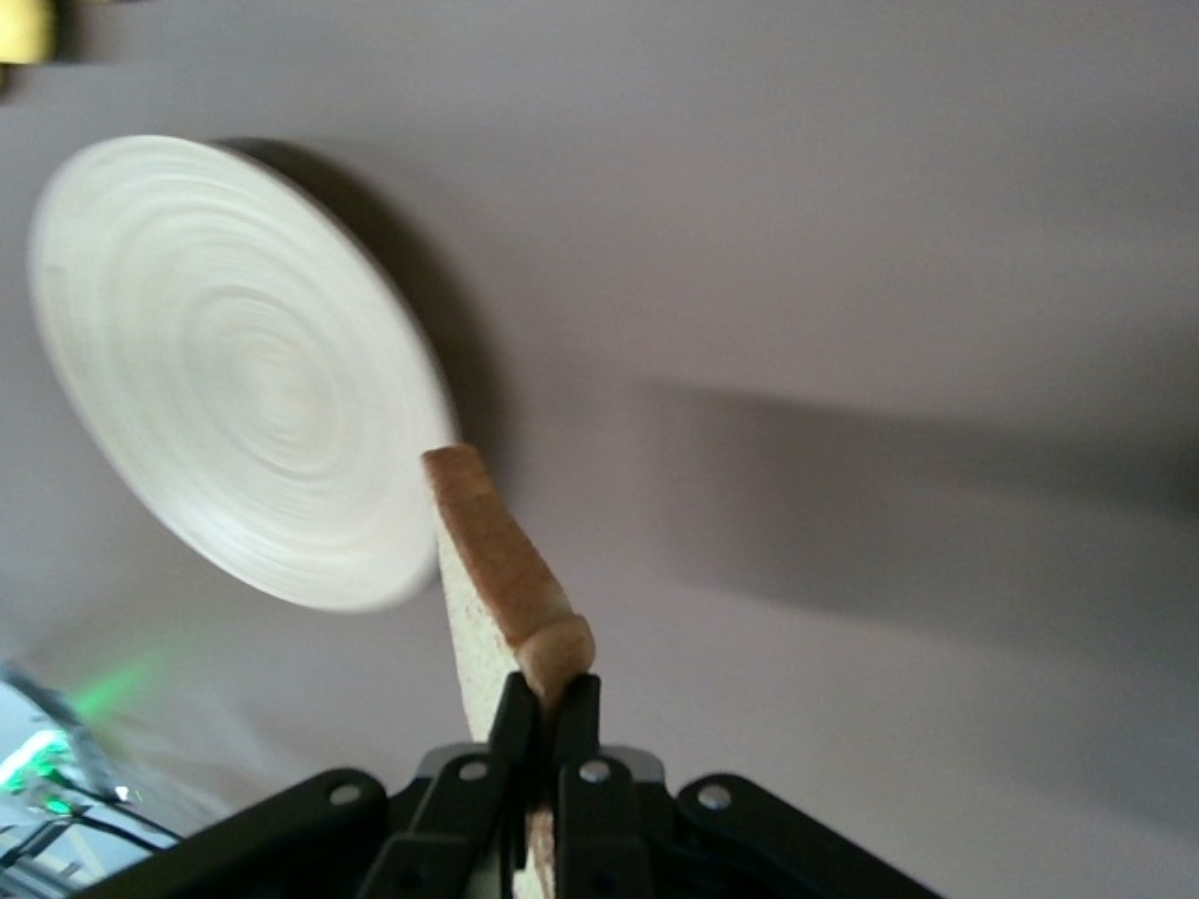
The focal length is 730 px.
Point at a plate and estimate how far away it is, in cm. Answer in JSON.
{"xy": [227, 450], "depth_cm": 48.7}
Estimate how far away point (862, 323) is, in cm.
30.5
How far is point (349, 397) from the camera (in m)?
0.416
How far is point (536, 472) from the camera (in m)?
0.413
